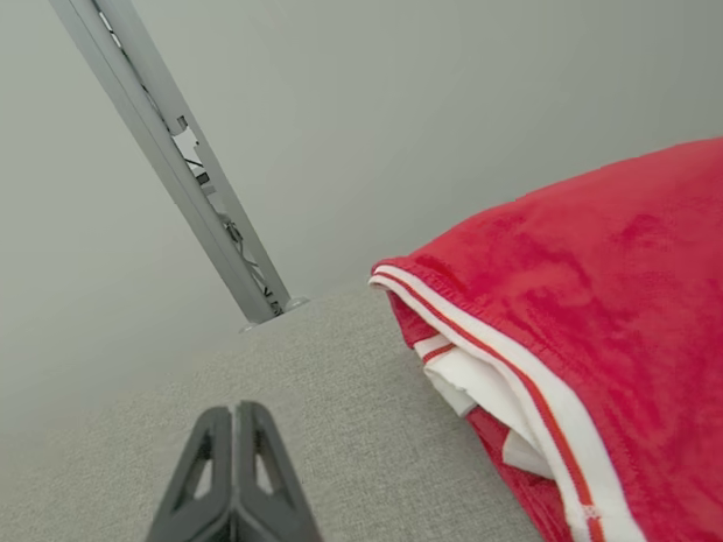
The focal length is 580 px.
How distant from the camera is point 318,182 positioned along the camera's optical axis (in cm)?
69.6

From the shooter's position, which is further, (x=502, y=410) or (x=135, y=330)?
(x=135, y=330)

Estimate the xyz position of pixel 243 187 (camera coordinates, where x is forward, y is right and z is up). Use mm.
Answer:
(680, -140, 100)

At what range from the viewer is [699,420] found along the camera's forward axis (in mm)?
185

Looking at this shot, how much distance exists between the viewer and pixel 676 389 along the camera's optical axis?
19.0cm

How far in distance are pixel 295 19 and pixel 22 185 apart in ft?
1.17

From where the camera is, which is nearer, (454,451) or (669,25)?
(454,451)

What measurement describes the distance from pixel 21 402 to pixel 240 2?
0.58m

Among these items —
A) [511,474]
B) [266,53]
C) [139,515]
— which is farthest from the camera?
[266,53]

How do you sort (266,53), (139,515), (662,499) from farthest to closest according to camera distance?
(266,53) > (139,515) > (662,499)

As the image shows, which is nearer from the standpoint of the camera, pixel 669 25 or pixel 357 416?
pixel 357 416

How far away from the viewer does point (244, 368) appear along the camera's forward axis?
379 millimetres

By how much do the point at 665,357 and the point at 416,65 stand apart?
0.52 metres

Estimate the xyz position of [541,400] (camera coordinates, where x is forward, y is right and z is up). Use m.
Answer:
(0.198, 0.056, -0.042)

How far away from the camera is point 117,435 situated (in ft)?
1.23

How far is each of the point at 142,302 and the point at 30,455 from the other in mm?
315

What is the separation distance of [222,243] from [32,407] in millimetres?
366

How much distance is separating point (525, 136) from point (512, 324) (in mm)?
526

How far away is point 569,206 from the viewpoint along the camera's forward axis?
247 mm

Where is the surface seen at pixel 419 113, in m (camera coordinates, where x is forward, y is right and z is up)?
(0.683, 0.059, 0.173)

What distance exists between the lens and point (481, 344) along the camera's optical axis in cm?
22.5

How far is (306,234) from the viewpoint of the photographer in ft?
2.37

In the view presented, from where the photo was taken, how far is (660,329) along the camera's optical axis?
0.20 metres
